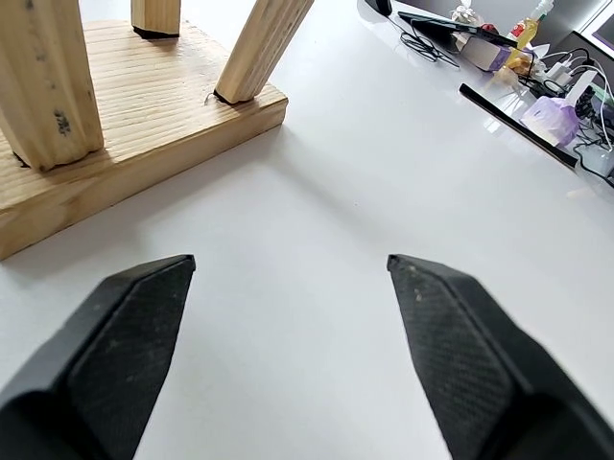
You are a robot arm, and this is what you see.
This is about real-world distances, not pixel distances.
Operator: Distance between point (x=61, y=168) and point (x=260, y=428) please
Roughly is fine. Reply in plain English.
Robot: Somewhere around 15cm.
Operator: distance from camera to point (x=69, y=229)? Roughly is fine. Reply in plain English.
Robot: About 14cm from the camera.
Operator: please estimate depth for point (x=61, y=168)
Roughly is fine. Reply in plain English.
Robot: I'd say 13cm.
